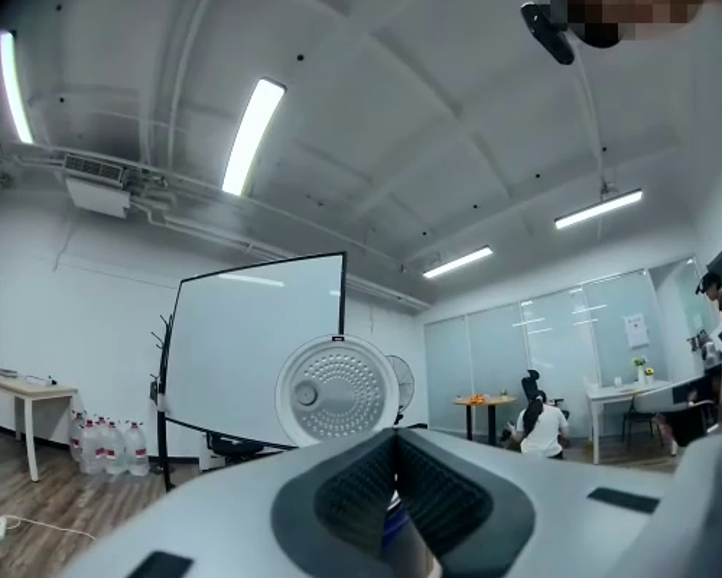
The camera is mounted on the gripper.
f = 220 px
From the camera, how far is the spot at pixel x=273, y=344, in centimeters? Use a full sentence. The spot at pixel x=273, y=344 has a depth from the camera of 95.1 cm.
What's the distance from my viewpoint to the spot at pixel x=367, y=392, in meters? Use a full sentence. The depth of the spot at pixel x=367, y=392 is 0.435 m.
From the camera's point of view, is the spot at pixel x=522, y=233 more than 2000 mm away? Yes.
